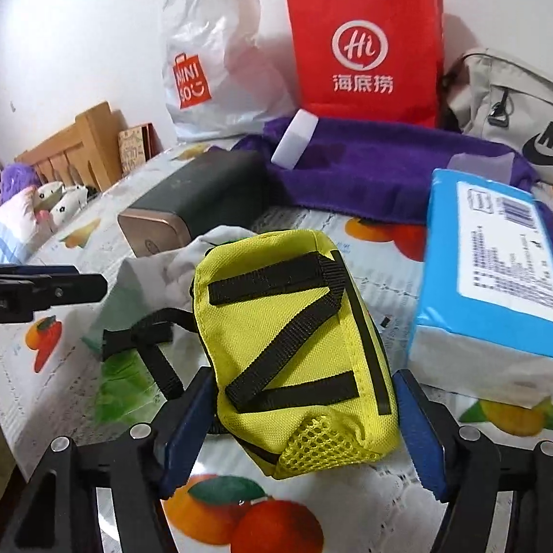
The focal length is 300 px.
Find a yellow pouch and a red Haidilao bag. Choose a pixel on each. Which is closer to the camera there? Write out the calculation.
Yellow pouch: pixel (289, 336), depth ≈ 11.1 cm
Red Haidilao bag: pixel (378, 63), depth ≈ 32.9 cm
Comparison: 11.1 < 32.9
Answer: yellow pouch
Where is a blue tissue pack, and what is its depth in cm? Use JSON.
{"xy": [491, 332], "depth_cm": 10.8}
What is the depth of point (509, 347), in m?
0.104
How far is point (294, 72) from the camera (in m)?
0.448
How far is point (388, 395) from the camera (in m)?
0.099
